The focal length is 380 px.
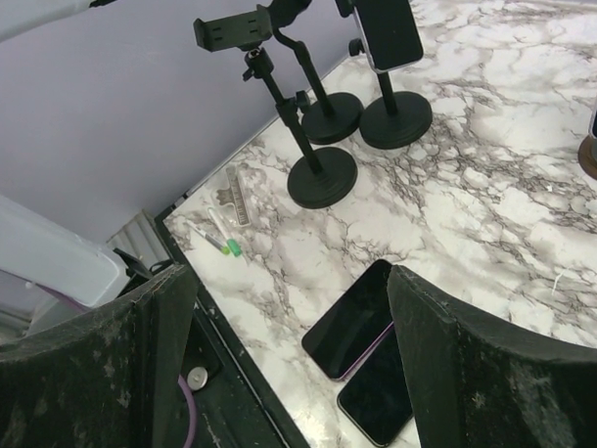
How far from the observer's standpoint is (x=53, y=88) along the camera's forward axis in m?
0.563

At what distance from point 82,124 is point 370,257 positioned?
0.494m

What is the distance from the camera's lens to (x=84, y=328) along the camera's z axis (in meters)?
0.086

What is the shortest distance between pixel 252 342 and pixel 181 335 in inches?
15.00

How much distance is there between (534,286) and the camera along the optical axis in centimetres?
39.3

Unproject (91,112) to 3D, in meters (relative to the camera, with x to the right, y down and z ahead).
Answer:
(-0.327, -0.176, 0.607)

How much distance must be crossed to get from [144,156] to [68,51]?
196 millimetres

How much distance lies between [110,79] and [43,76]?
0.087 metres

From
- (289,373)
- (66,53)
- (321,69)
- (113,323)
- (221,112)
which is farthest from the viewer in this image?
(321,69)

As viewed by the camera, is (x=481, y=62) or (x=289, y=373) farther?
(x=481, y=62)

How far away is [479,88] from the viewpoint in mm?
572

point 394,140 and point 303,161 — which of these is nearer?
point 394,140

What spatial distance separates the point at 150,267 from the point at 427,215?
0.458 metres

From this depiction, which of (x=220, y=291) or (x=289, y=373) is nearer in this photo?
(x=289, y=373)

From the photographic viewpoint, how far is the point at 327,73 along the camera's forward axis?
762 mm

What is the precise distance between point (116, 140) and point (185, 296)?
1.977 feet

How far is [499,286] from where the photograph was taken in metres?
0.407

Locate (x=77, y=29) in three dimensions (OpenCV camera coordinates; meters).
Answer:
(-0.313, -0.275, 0.543)

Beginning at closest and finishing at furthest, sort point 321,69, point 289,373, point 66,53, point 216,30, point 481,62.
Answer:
point 216,30 → point 289,373 → point 66,53 → point 481,62 → point 321,69

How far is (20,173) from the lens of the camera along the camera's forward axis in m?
0.598

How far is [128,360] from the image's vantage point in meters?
0.094

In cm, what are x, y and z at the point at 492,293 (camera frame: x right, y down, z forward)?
(20.9, 7.5, 40.7)

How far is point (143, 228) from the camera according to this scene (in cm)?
72.0
